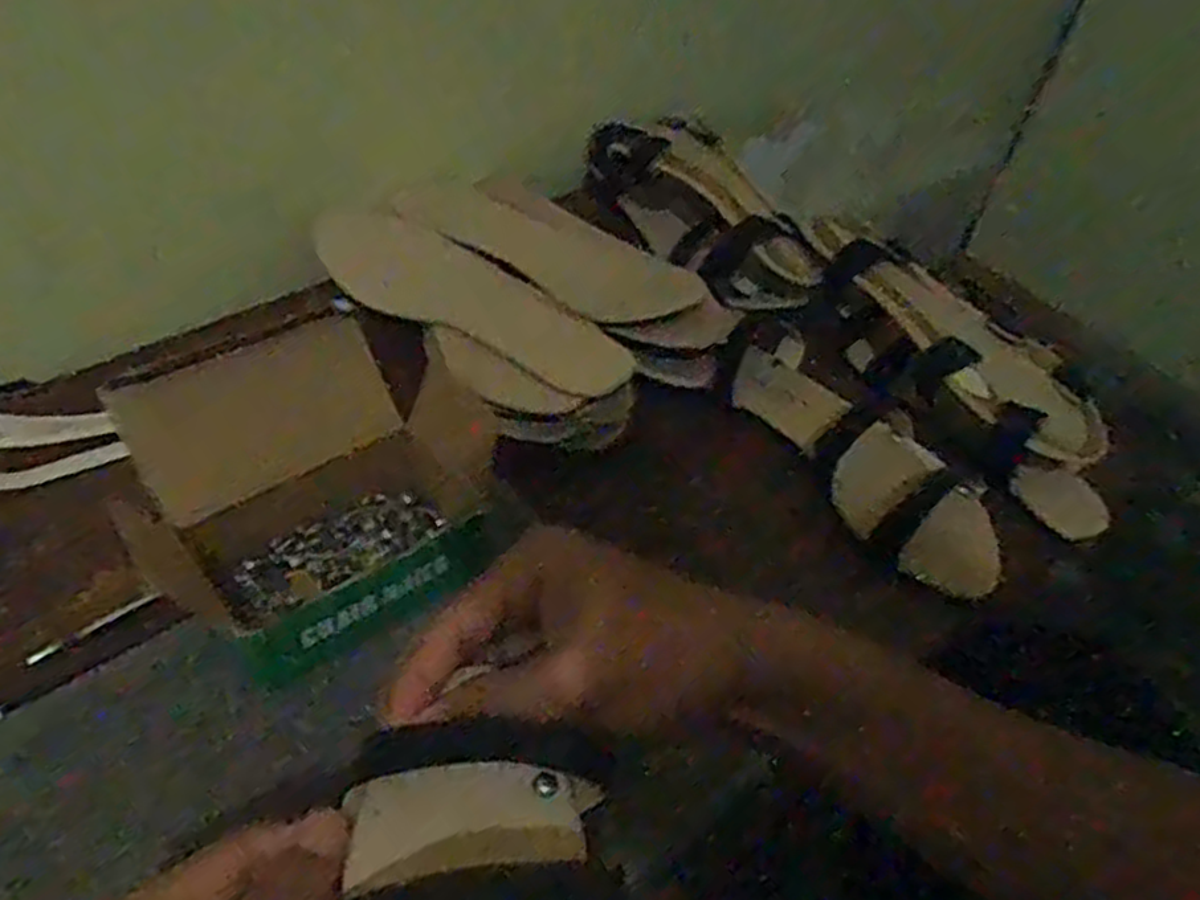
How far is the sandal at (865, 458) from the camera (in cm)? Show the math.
Edges: (755, 327), (996, 587)
True size ≈ 21.3 cm
Apparent size = √((996 − 755)² + (587 − 327)²) = 355 px
Focal length ≈ 930 px
Depth = focal length × true size ÷ apparent size = 930 × 21.3 ÷ 355 = 55.8 cm
